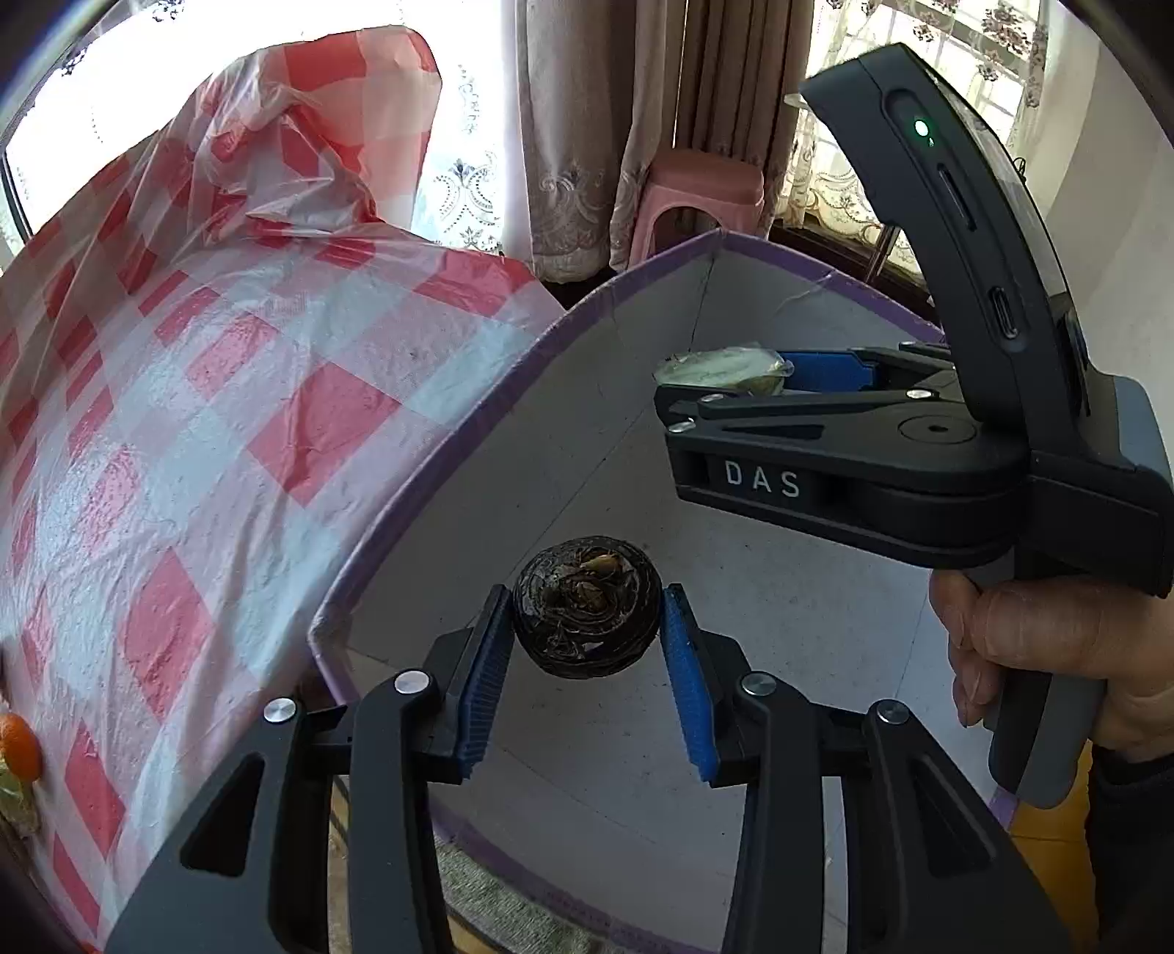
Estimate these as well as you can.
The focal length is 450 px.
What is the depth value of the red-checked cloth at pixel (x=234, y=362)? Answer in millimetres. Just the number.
181
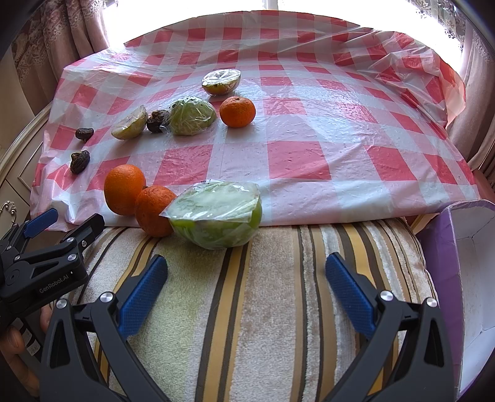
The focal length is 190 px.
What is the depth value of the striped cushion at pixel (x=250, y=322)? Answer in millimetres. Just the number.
80
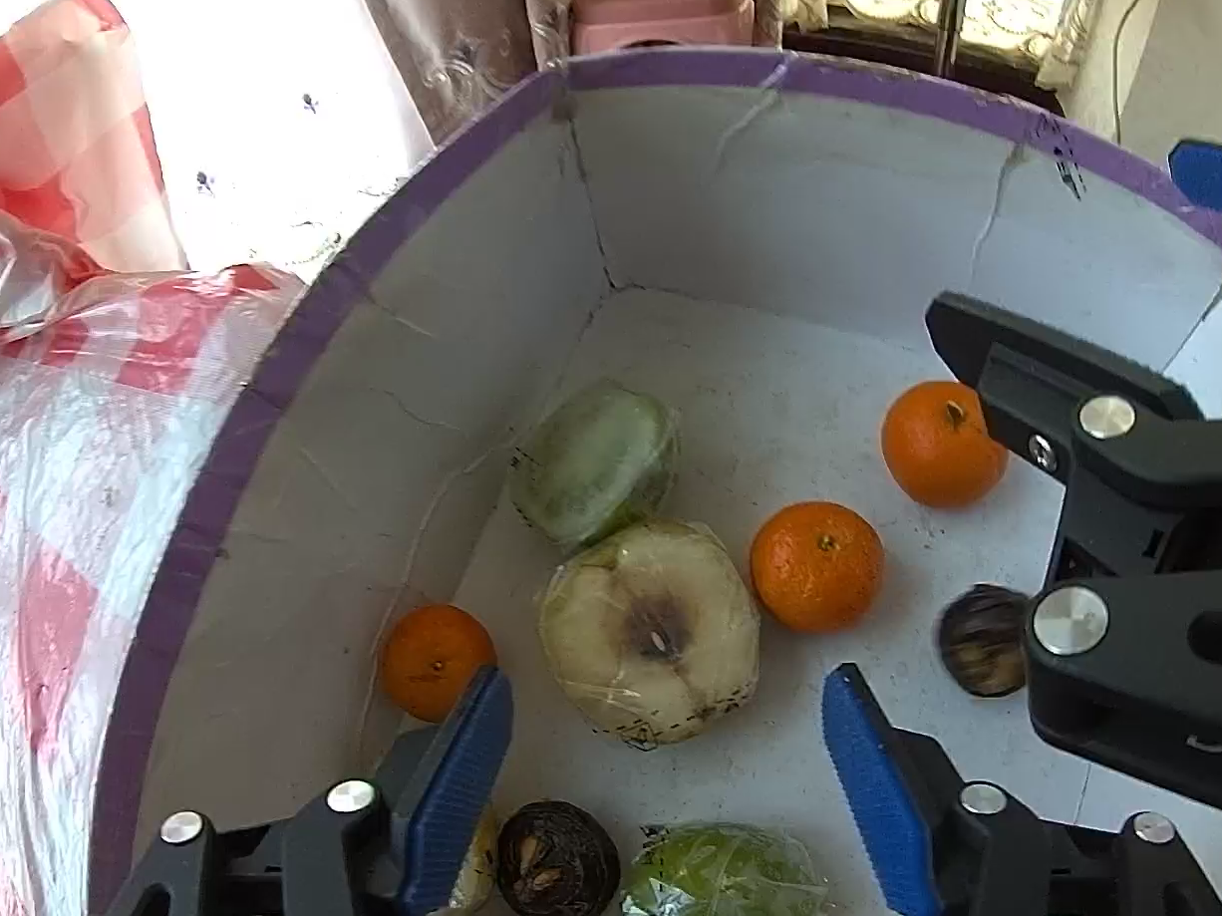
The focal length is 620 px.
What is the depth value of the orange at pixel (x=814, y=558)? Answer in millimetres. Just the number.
173
